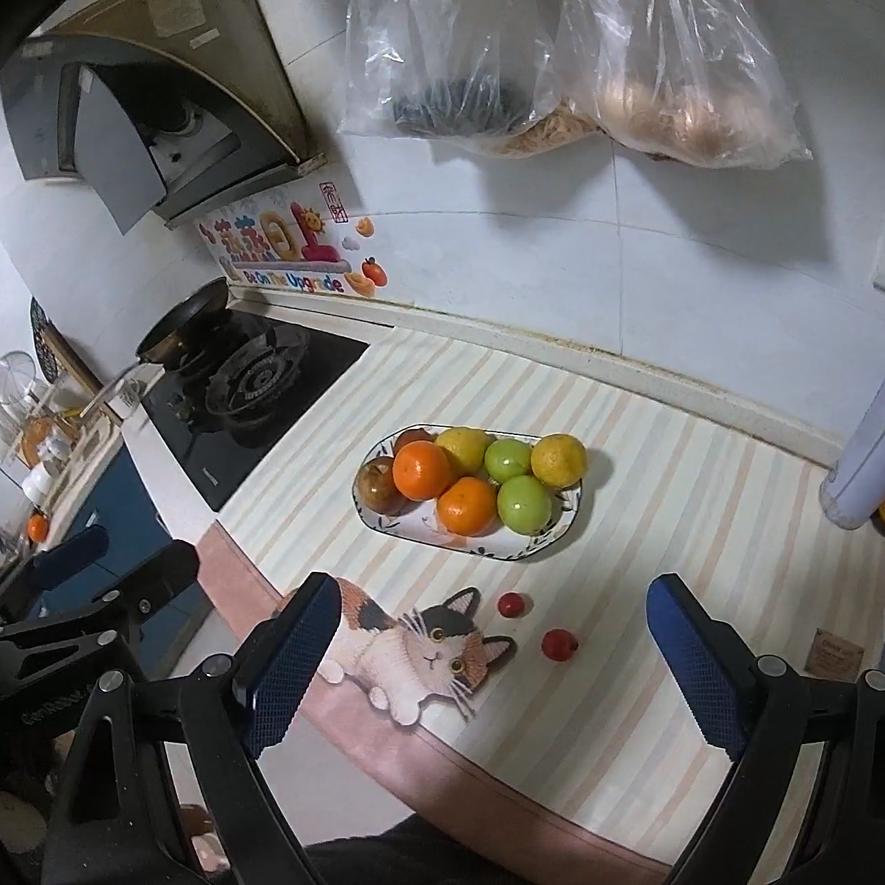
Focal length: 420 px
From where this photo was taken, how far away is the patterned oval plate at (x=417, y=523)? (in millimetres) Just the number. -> 480
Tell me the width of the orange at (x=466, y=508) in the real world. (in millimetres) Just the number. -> 65
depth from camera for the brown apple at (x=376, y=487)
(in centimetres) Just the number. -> 45.6
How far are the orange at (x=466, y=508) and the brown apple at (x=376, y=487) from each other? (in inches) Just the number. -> 4.3
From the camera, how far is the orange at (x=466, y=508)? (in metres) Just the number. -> 0.427
